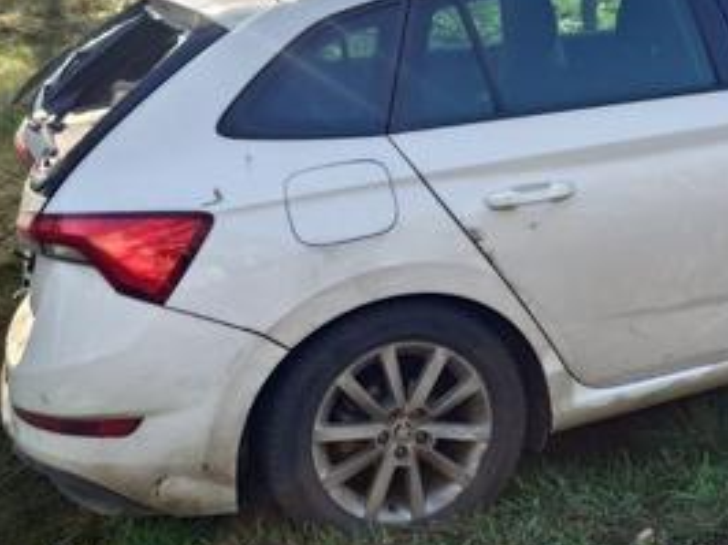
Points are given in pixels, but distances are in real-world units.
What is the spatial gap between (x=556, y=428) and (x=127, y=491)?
3.72 ft

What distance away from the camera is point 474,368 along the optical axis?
3618 mm

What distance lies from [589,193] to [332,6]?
846 millimetres

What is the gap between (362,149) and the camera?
3.50 m

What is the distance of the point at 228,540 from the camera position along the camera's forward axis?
3788 millimetres

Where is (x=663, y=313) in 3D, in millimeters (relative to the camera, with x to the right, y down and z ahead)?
(831, 117, 3749)

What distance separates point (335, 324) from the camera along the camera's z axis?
11.5 ft

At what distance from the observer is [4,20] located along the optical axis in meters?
13.6

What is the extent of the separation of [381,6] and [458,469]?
1.25m

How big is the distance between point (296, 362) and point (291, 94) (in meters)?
0.68

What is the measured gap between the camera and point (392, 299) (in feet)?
11.5

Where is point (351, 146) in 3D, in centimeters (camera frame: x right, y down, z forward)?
(-3, -32, 350)

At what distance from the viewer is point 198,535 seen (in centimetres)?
398

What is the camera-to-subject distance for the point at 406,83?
3.60 metres

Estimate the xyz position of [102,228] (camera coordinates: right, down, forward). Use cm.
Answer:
(-62, -11, 342)

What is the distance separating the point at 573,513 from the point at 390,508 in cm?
49

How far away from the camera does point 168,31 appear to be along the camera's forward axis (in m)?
4.04

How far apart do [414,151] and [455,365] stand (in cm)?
57
